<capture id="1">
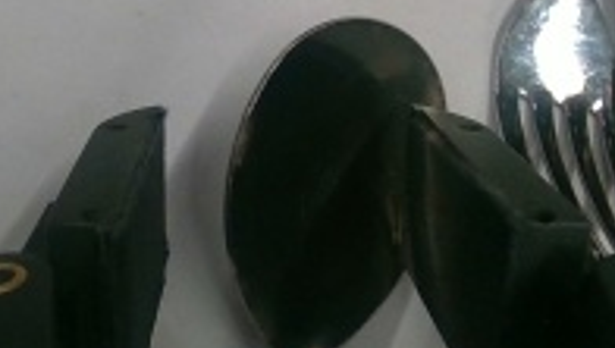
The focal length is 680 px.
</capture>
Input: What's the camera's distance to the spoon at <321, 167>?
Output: Its depth is about 9.5 centimetres.
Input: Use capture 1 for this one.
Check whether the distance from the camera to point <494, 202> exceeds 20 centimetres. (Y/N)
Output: N
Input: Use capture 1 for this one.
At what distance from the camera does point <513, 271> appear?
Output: The camera is 7.3 centimetres from point <513, 271>.
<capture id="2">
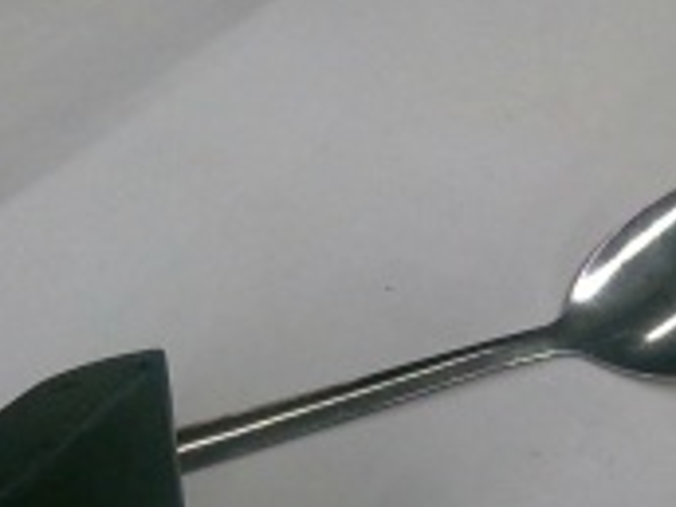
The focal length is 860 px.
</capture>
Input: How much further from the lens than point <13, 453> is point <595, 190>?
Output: I'd say 9.4 centimetres.
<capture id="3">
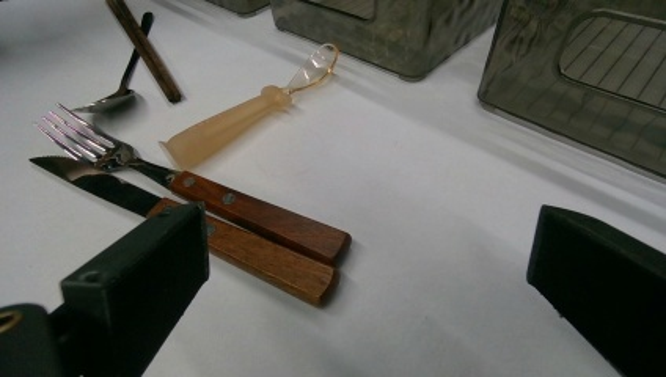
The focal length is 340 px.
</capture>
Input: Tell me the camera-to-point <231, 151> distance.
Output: The depth is 19.6 centimetres.
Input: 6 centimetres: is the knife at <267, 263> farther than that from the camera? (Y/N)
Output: Y
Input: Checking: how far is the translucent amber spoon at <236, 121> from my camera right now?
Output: Depth: 20.1 centimetres.
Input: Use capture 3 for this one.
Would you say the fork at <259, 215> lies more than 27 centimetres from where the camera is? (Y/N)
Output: N
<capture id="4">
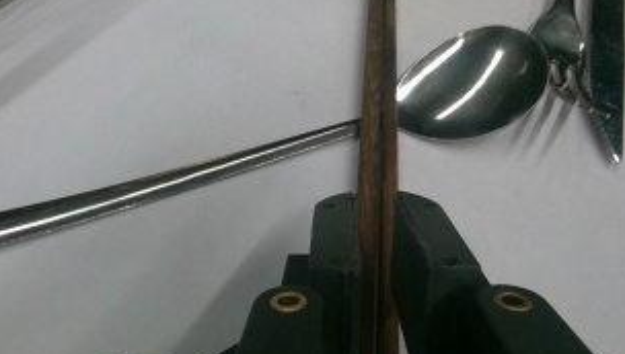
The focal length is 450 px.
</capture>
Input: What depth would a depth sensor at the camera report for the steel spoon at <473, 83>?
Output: Depth: 13.8 centimetres.
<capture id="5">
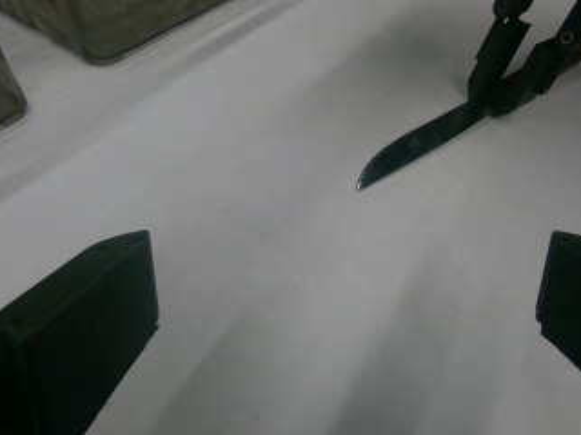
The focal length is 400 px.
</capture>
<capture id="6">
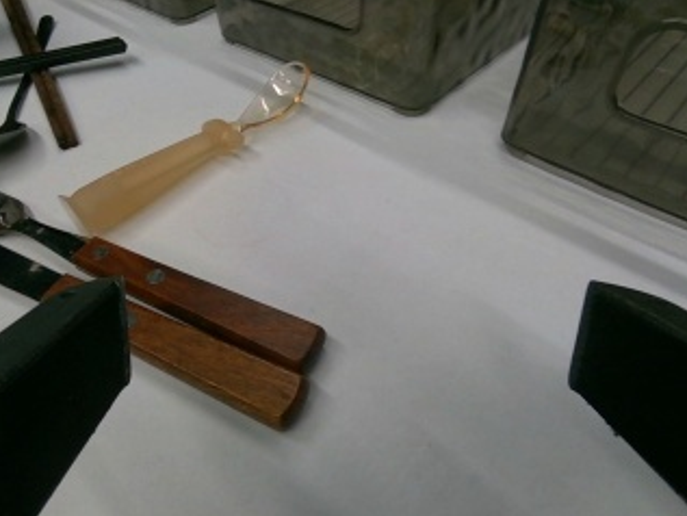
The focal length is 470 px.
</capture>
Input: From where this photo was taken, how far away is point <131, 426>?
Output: I'd estimate 13.1 centimetres.
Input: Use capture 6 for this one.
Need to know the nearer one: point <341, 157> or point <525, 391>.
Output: Pretty sure it's point <525, 391>.
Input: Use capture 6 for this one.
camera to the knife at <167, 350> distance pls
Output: Around 13.5 centimetres.
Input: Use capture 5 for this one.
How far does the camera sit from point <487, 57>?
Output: Roughly 19.8 centimetres from the viewpoint.
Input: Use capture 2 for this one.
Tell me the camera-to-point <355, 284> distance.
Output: Point <355, 284> sits about 15.4 centimetres away.
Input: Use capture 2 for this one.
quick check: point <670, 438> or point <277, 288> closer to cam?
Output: Point <670, 438>.
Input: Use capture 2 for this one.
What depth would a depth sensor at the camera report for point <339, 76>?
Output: Roughly 18.9 centimetres from the viewpoint.
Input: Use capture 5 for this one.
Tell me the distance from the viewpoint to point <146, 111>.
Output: It's roughly 18.1 centimetres from the lens.
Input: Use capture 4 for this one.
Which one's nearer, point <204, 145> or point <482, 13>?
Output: Point <204, 145> is closer to the camera.
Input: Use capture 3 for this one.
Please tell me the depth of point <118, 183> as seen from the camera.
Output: The camera is 18.1 centimetres from point <118, 183>.
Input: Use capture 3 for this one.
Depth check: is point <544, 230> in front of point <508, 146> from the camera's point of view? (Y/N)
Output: Y
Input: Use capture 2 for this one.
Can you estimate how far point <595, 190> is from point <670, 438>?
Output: Roughly 5.5 centimetres.
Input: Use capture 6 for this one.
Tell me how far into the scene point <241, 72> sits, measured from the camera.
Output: It's 25.9 centimetres away.
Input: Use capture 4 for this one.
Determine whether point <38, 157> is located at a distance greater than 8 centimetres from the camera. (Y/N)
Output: Y
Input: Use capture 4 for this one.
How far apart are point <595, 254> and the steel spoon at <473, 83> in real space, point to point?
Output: Best guess: 6.5 centimetres.
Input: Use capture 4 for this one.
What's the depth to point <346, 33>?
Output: Close to 16.6 centimetres.
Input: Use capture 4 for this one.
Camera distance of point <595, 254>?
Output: The depth is 13.3 centimetres.
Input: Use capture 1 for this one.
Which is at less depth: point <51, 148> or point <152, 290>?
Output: The nearer one is point <152, 290>.
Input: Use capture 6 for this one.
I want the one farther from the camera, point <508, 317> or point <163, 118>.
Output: Point <163, 118> is deeper.
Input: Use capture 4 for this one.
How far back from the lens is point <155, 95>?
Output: Approximately 14.6 centimetres.
